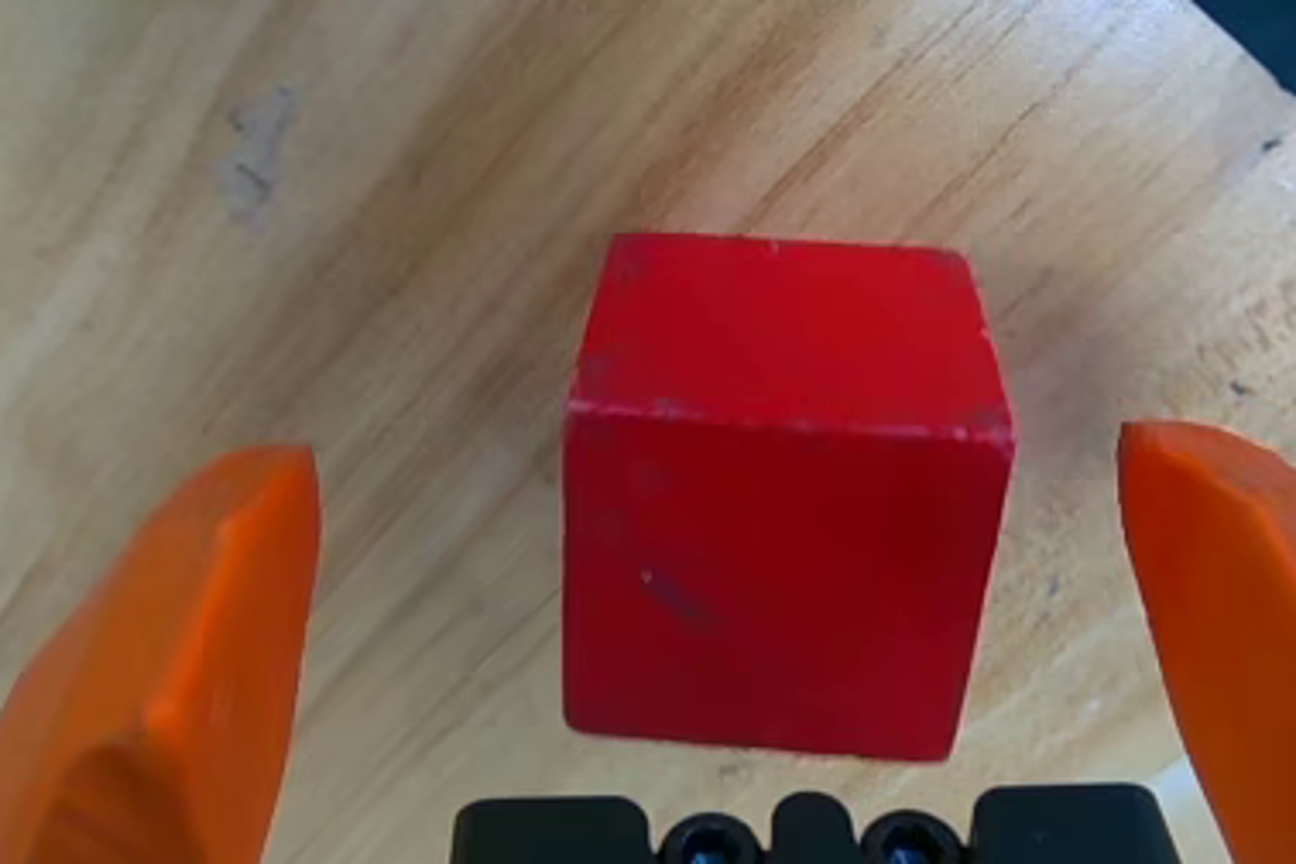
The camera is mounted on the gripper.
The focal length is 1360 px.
(1) Teleop here, how wide is the red cube at <786, 488> so I can set the jaws?
[A] 39 mm
[B] 72 mm
Solution: [A] 39 mm
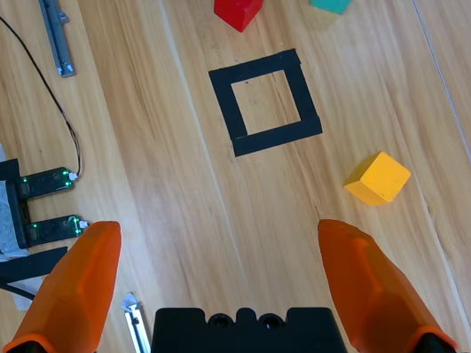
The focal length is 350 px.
(2) Teleop here, how wide is the black tape rectangle at <265, 100> so I can set the jaws?
[A] 34 mm
[B] 101 mm
[C] 174 mm
[D] 59 mm
Solution: [B] 101 mm
